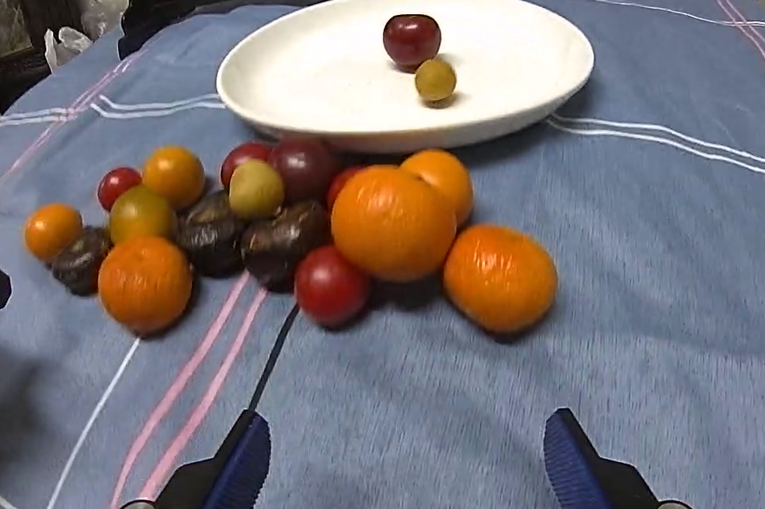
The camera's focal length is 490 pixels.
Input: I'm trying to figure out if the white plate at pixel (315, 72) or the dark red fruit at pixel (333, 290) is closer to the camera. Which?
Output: The dark red fruit.
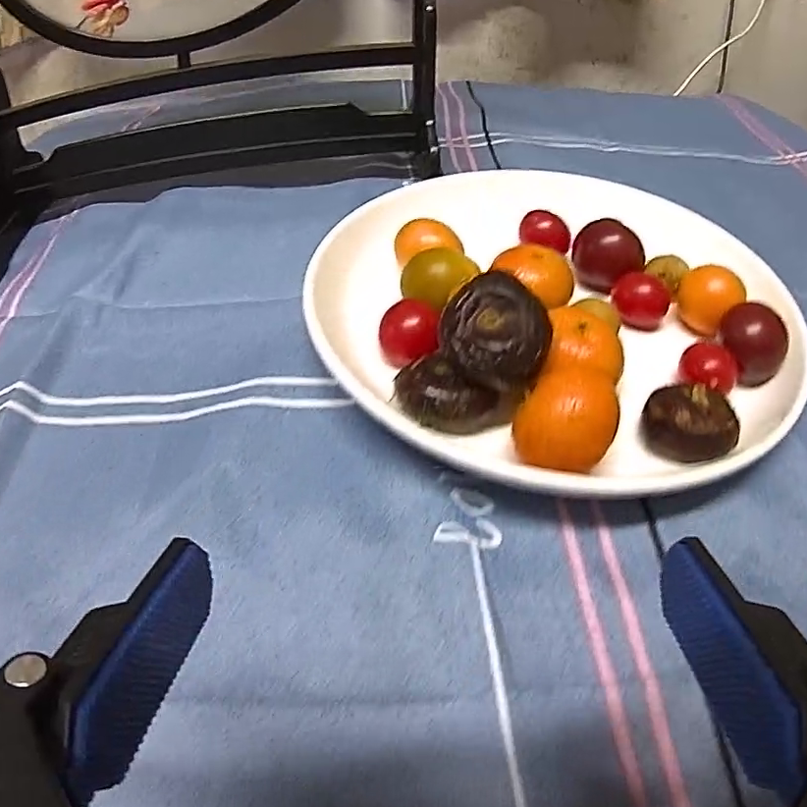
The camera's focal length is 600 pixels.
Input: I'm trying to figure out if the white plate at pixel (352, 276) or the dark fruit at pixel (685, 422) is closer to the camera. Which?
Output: The dark fruit.
